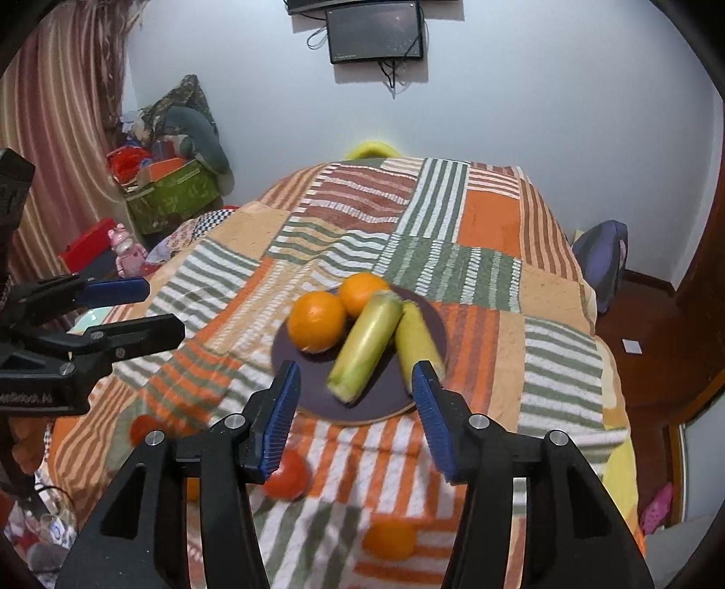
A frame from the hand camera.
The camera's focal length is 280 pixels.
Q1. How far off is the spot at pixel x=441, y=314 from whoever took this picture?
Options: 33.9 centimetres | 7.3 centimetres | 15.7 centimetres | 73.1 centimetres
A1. 33.9 centimetres

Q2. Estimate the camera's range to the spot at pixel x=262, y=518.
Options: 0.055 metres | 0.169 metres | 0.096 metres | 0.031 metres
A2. 0.169 metres

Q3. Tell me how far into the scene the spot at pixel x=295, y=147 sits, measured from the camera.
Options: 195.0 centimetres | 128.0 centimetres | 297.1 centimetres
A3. 128.0 centimetres

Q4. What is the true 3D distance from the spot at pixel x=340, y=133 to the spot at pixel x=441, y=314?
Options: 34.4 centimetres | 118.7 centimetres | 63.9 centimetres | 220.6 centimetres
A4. 118.7 centimetres

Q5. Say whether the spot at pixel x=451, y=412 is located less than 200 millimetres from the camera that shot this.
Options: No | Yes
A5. Yes

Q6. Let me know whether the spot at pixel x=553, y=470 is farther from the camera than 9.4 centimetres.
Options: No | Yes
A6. No

